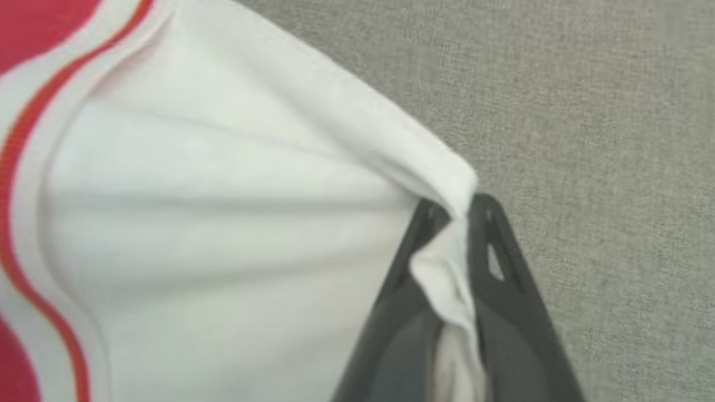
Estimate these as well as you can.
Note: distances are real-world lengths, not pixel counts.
Next, the distance between the spot at (636, 32) and the spot at (522, 84). Tell me briefly.
The distance is about 7 cm.

Next, the distance between the spot at (619, 351) and the spot at (689, 65). Tell me briefly.
The distance is about 15 cm.

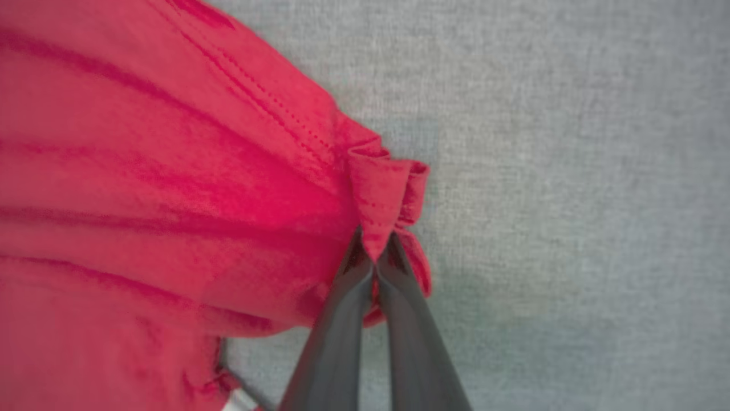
Next, the distance between the spot at (617, 51) and the spot at (453, 230). Tell me briefly.
The distance is about 8 cm.

Next, the distance between the spot at (66, 253) and the spot at (668, 17). Tell me briefly.
The distance is about 22 cm.

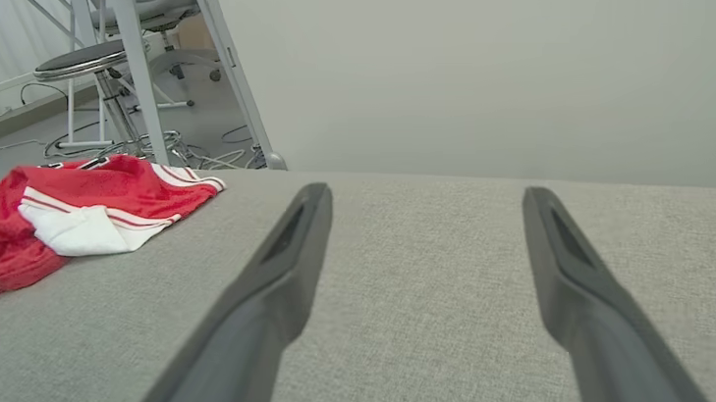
Next, the distance between the spot at (452, 39) and the spot at (589, 161). Tell me briefly.
The distance is about 24 cm.

Next, the distance between the spot at (233, 34) and the spot at (411, 112). Tell me briefly.
The distance is about 35 cm.

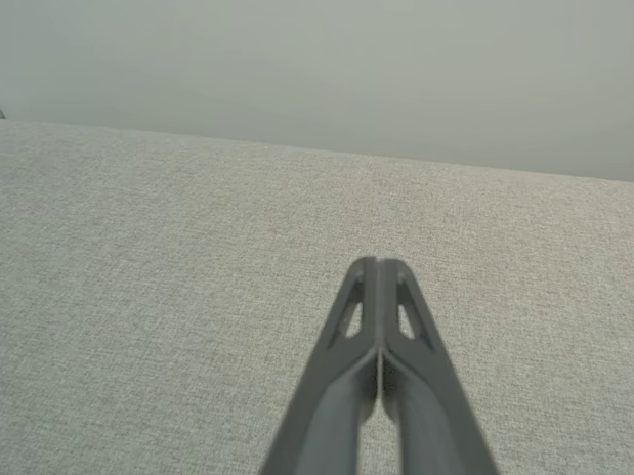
Next, the distance between the spot at (506, 93) and the spot at (580, 252). Tell me briefly.
The distance is about 31 cm.

Next, the distance between the spot at (64, 1) and the spot at (478, 189). Tell me briefly.
The distance is about 62 cm.

